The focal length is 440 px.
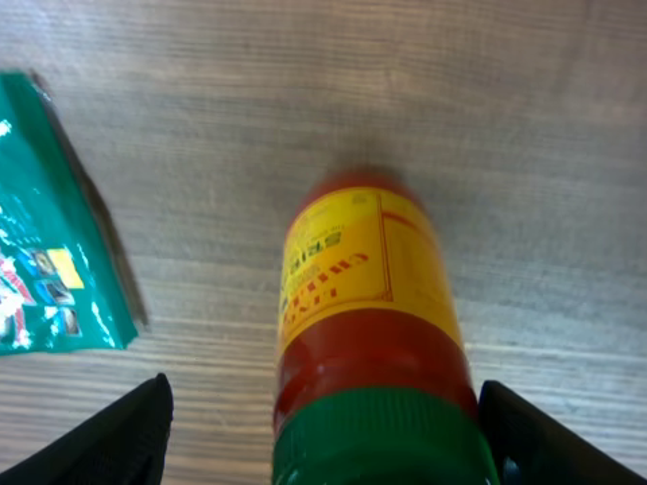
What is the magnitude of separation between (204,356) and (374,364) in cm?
18.0

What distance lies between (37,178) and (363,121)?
0.492ft

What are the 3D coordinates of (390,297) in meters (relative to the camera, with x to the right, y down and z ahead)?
(0.017, 0.014, 0.110)

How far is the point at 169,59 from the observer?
0.623 ft

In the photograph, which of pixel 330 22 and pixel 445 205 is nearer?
pixel 330 22

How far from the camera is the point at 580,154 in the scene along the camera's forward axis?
0.197 m

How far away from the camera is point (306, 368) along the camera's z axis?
0.098m

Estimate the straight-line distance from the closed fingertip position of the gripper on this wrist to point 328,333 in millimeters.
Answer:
16

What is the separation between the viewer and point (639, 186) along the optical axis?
0.661ft

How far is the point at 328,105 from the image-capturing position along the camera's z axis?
194mm

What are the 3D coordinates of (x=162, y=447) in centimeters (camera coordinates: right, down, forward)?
(-3.4, 4.3, 9.2)

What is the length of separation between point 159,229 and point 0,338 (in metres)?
0.112

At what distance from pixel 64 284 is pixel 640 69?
0.931 ft

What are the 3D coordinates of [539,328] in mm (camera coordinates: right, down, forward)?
(116, 46, 232)

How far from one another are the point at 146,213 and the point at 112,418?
0.528 ft

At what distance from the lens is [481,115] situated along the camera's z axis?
193 millimetres

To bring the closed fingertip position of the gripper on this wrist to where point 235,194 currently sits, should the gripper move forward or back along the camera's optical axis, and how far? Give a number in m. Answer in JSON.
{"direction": "forward", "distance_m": 0.117}

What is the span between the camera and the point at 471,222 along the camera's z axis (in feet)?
0.695

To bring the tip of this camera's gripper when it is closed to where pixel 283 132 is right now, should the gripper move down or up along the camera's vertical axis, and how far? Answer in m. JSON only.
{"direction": "up", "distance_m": 0.085}

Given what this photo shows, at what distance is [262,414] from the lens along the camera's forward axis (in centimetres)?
26.4

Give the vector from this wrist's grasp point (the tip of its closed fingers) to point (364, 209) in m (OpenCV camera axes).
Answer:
(0.014, -0.045, 0.048)

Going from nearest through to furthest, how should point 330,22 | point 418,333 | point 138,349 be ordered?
point 418,333 < point 330,22 < point 138,349

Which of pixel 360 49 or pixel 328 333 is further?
pixel 360 49

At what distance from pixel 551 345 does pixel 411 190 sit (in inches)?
4.67

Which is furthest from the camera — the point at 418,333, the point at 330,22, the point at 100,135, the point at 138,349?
the point at 138,349

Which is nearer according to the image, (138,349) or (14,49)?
(14,49)

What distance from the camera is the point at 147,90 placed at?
195mm
